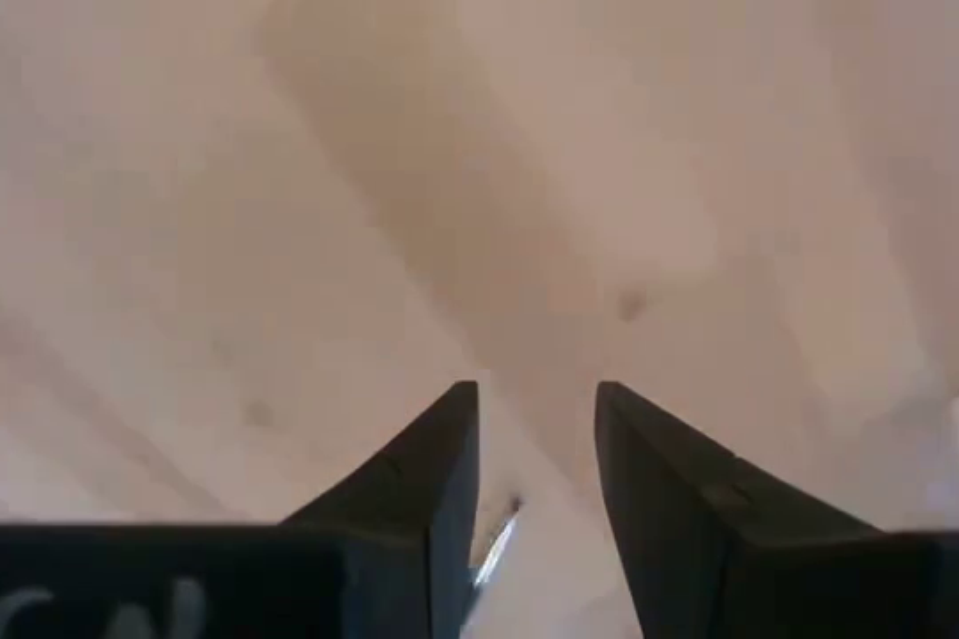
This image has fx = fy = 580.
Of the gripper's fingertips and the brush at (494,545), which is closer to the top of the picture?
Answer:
the gripper's fingertips
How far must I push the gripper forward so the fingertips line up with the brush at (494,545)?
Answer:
2.8 inches
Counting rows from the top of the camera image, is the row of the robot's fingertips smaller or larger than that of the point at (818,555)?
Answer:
smaller
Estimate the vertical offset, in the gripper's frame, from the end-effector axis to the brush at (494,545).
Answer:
down 3.7 inches
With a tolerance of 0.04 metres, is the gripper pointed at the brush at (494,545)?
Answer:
no
